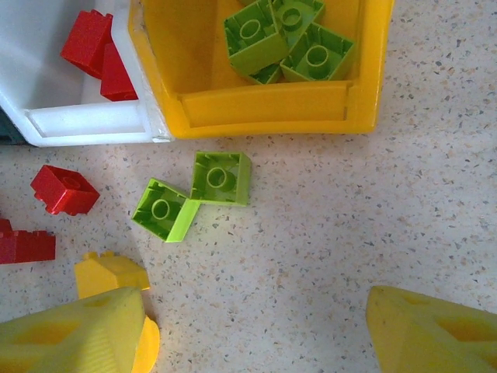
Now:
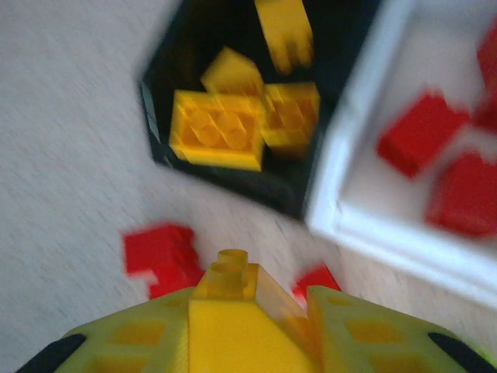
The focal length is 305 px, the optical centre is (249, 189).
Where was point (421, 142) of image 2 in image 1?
[83, 50]
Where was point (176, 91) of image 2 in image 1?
out of view
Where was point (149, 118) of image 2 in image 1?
out of view
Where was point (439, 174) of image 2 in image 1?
hidden
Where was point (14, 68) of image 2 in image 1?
out of view
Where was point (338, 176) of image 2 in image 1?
[2, 91]
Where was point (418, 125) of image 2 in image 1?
[79, 39]
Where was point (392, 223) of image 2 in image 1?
[61, 111]
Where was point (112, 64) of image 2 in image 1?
out of view
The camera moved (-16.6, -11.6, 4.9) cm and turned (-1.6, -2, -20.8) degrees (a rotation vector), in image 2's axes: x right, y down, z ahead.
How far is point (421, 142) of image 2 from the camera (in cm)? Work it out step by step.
In image 1: (83, 50)
Lens distortion: small
With the camera's turn undone = (83, 50) rotated by (1.6, 2, 20.8) degrees = (155, -6)
Parallax in x = 155 - 421 = -266 px
Pixels from centre = 155 - 249 = -94 px
Depth = (focal length * move right - pixels from centre * move ahead) / parallax = (305 * (-16.6) - (-94) * 4.9) / (-266) = (-5063 - (-460.6)) / (-266) = -4602.4 / (-266) = 17.3 cm
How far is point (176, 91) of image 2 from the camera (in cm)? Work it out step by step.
In image 1: out of view, so can't triangulate
Depth by eye ≈ 20.3 cm
